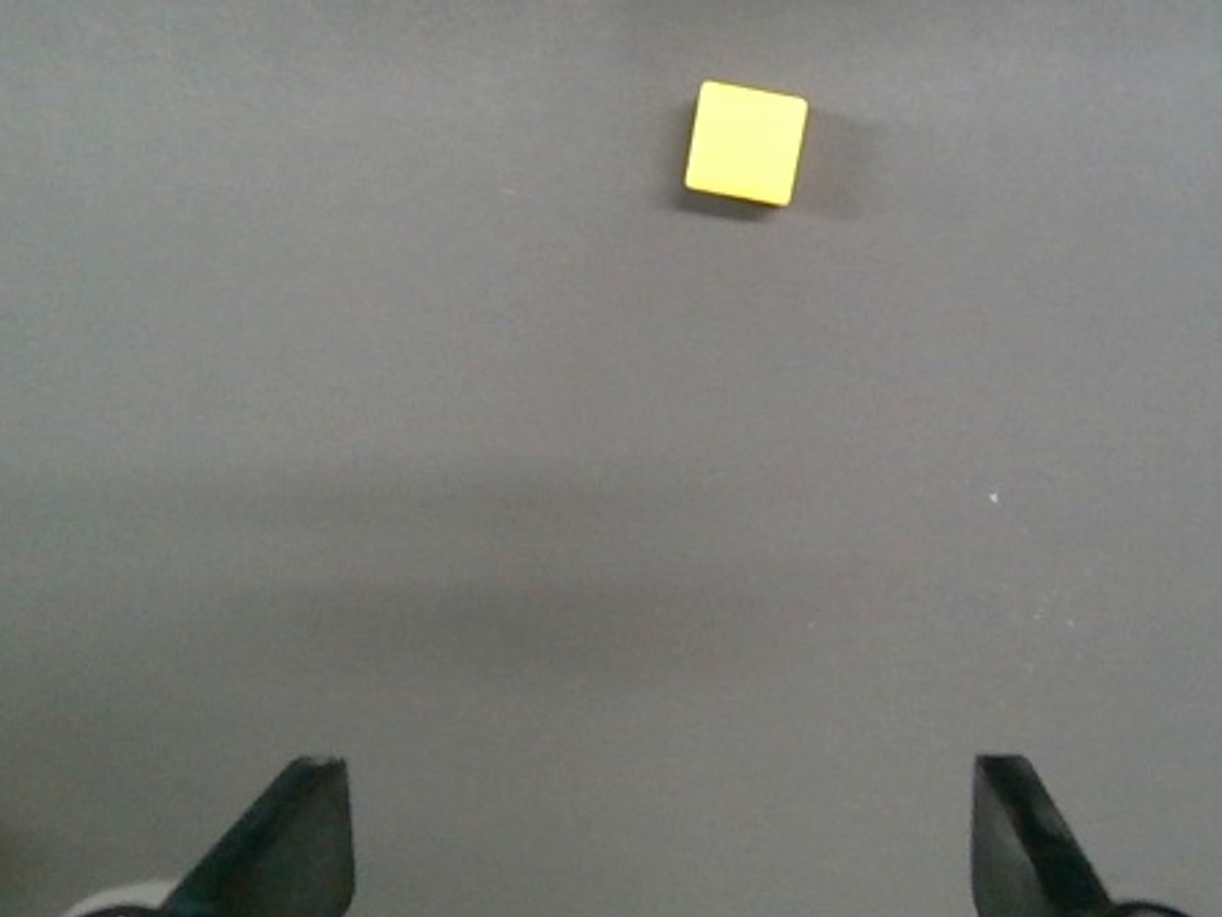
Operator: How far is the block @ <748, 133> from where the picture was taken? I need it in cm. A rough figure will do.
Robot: The depth of the block @ <748, 133> is 50 cm.
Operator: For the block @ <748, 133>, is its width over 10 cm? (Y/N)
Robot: N
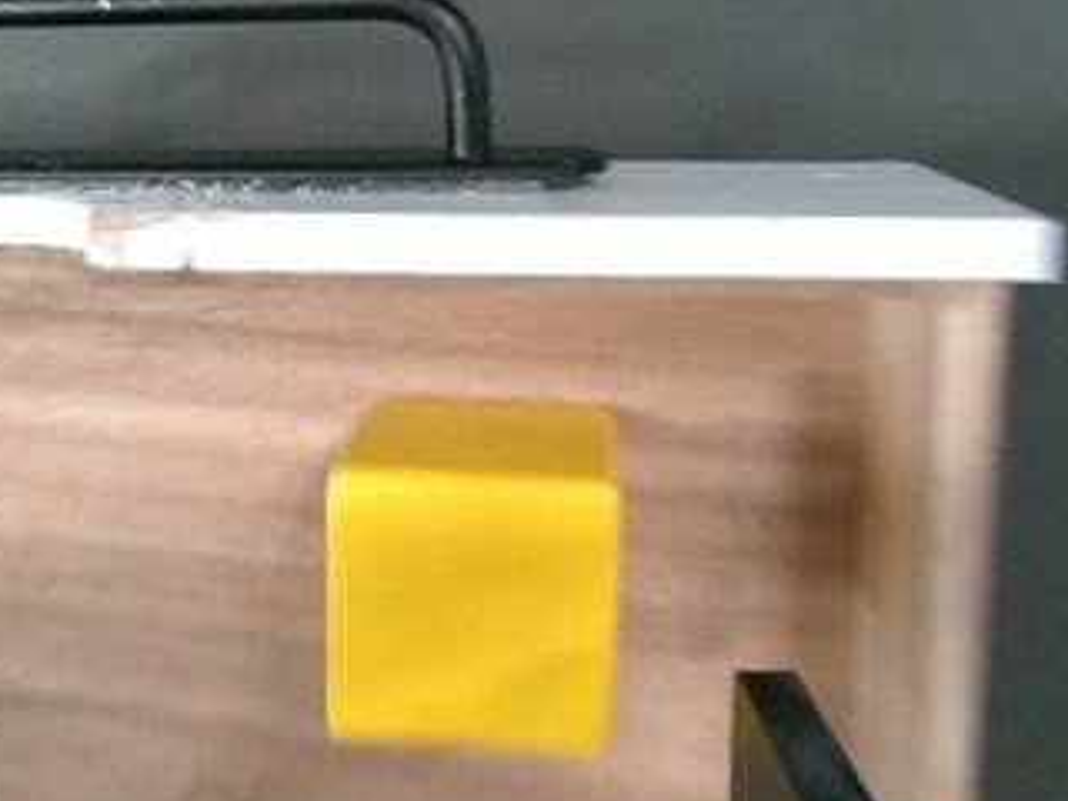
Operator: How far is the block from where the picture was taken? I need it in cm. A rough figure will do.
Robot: The depth of the block is 20 cm.
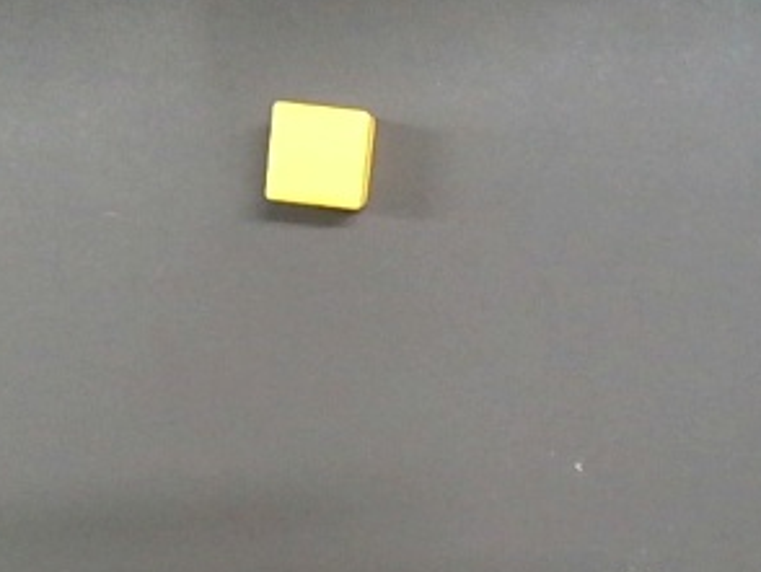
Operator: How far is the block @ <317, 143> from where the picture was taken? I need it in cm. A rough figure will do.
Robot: The depth of the block @ <317, 143> is 52 cm.
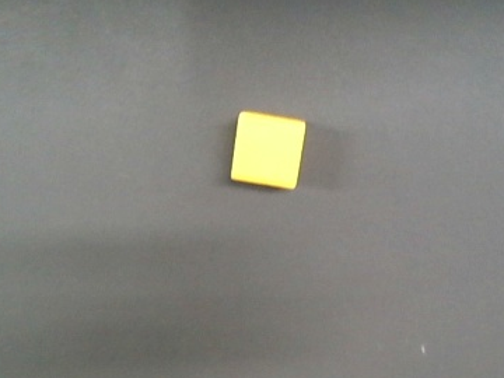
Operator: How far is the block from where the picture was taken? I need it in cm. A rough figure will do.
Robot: The depth of the block is 41 cm.
